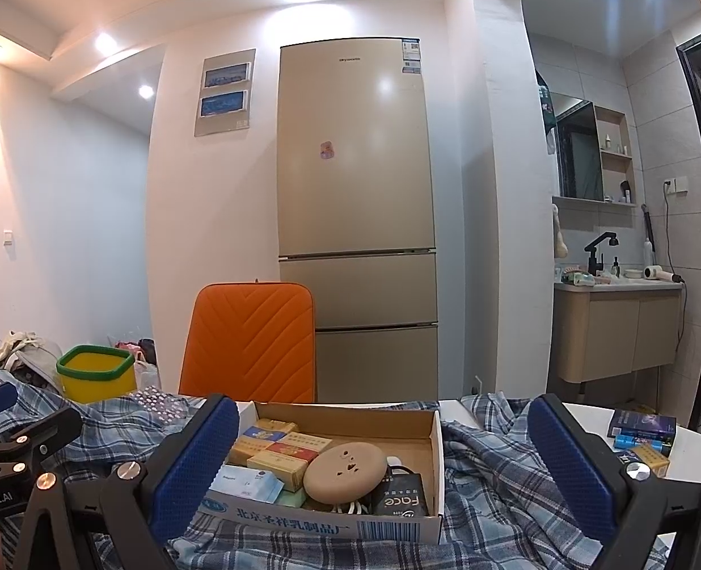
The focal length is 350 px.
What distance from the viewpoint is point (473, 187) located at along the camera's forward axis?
1396mm

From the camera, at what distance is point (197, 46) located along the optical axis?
5.115ft

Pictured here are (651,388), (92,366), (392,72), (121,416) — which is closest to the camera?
(121,416)

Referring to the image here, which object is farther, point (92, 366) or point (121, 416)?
point (92, 366)

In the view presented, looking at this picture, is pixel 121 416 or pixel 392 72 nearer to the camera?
pixel 121 416

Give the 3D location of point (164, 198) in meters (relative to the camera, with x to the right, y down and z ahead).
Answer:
(-1.006, -0.461, 1.645)

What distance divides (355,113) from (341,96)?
0.271ft

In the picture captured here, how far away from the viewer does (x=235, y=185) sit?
162.1cm

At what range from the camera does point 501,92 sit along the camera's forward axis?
43.68 inches

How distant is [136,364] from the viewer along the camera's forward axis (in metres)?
2.194

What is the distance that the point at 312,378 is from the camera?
0.677 metres

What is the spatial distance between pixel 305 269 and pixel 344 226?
0.620 feet

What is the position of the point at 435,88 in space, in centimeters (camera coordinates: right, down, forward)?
(41.2, -100.6, 153.9)

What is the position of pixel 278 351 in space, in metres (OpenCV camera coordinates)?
(-0.152, 0.138, 0.715)

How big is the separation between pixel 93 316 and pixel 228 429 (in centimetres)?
337.5

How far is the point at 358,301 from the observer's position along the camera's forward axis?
3.696 ft

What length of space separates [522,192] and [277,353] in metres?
1.016

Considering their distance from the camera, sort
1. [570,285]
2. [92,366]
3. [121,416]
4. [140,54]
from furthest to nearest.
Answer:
[140,54] → [570,285] → [92,366] → [121,416]

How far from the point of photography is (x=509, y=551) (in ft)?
0.623

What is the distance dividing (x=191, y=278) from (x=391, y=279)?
1.109 m

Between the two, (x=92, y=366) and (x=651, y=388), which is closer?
(x=92, y=366)

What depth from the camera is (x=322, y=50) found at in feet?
3.467

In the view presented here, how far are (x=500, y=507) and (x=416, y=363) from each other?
2.950 ft
